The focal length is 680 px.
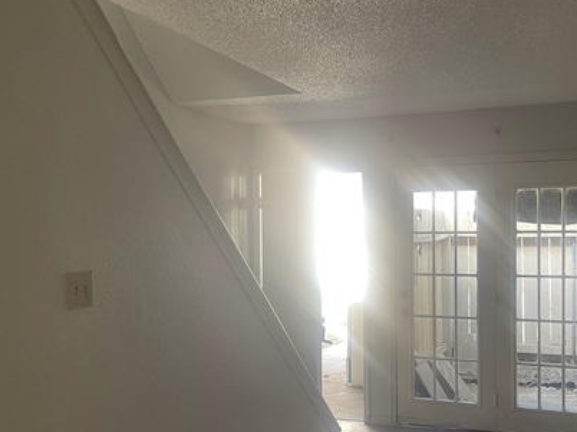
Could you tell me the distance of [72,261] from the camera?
2.26 meters

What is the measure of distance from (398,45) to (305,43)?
432 millimetres

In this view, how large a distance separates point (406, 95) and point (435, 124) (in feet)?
2.54

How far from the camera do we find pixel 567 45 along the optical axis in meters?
3.12

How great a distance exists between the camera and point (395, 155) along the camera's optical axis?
507 centimetres

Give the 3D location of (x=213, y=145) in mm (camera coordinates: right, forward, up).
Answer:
(-533, 4939, 501)

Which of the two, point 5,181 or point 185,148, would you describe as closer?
point 5,181

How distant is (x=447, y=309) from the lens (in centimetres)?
493

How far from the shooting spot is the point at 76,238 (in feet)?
7.50

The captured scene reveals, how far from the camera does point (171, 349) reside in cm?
274

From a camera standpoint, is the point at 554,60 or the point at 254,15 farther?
the point at 554,60

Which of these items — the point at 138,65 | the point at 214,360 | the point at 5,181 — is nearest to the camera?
the point at 5,181

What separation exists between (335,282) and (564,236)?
561 cm

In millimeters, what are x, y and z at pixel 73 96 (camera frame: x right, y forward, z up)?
(-698, 2302, 388)

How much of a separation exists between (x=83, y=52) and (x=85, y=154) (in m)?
0.34

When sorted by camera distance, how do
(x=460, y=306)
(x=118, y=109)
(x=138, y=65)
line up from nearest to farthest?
(x=118, y=109) → (x=138, y=65) → (x=460, y=306)

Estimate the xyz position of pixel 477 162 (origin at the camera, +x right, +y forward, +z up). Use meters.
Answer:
(1.35, 4.79, 0.38)

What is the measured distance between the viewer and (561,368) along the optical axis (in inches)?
179

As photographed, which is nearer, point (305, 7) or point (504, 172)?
point (305, 7)

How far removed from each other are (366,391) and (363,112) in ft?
6.95

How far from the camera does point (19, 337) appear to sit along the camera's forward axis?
2057mm

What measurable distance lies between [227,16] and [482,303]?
294cm

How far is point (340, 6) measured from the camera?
2.64 meters
